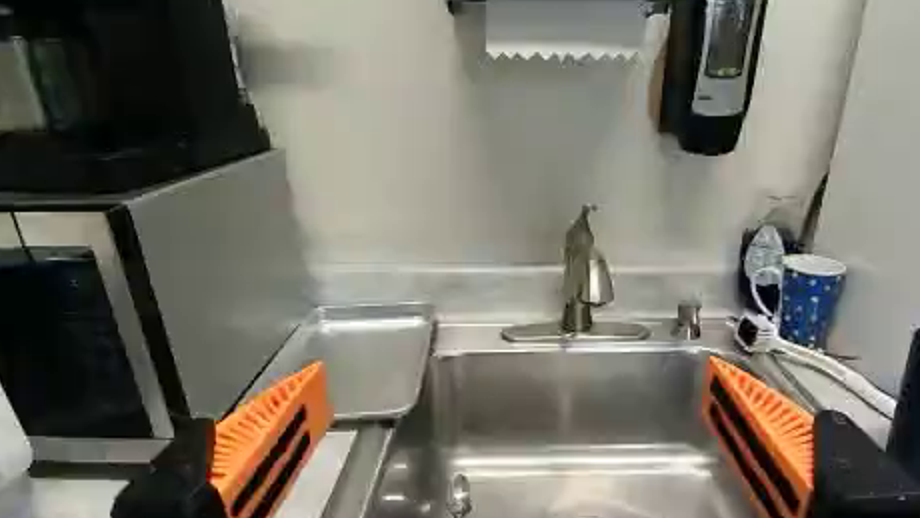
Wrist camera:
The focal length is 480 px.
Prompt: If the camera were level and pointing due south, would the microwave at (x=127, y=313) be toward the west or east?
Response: East

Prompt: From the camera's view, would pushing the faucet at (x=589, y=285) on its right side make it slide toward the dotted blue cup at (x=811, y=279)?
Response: No

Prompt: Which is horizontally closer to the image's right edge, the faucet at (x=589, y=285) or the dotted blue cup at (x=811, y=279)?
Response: The dotted blue cup

